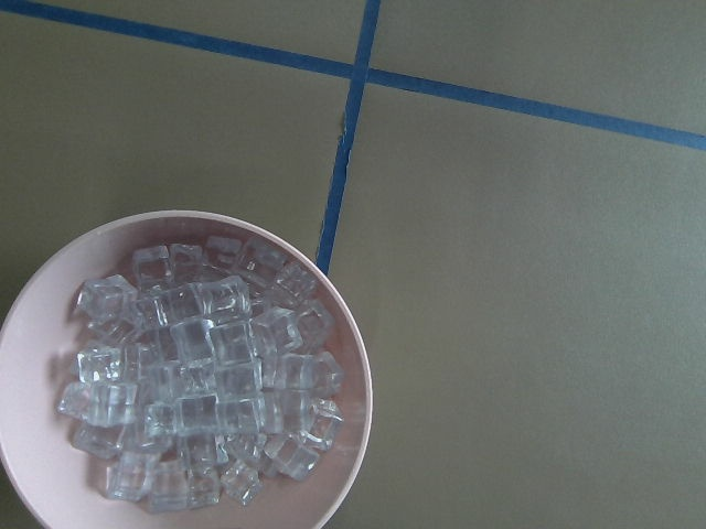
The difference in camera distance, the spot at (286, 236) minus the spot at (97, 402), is 2.2 inches.
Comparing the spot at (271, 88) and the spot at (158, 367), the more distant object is the spot at (271, 88).
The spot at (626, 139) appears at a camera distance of 14.4 inches.
